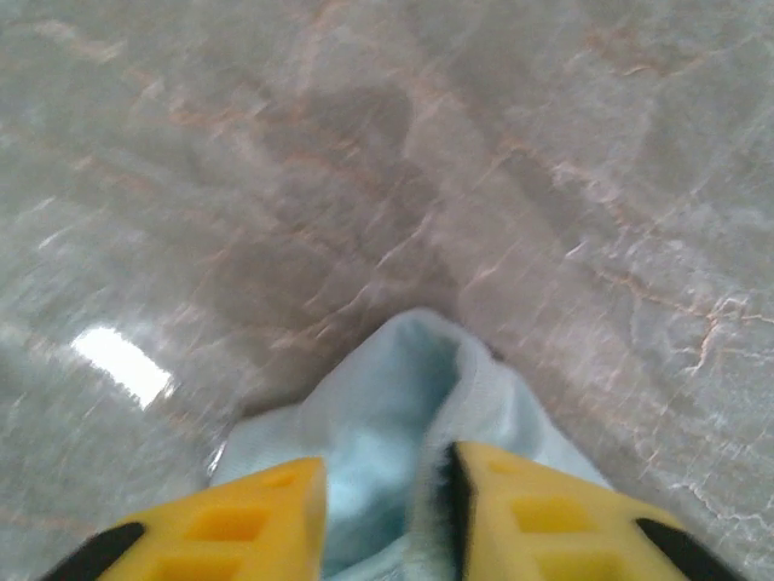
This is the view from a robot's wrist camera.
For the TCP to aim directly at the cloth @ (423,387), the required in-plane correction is 0.8 cm to the right and 0.7 cm up.
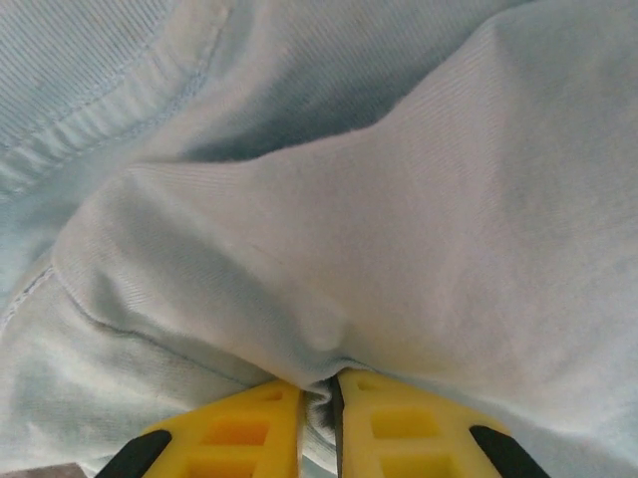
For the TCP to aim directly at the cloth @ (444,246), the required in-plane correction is 2.3 cm to the right and 3.9 cm up.
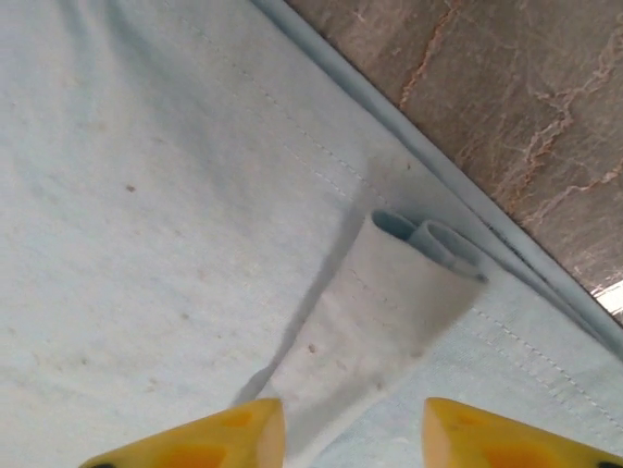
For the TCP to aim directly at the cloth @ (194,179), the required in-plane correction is 4.6 cm to the left and 4.0 cm up.
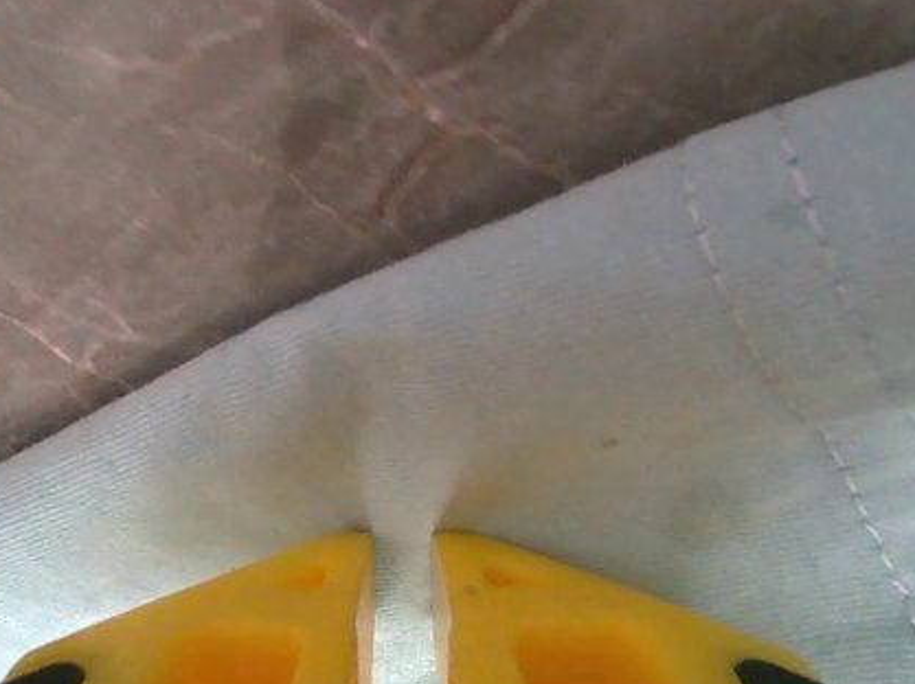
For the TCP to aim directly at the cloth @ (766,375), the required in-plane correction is 3.0 cm to the right and 3.2 cm up.
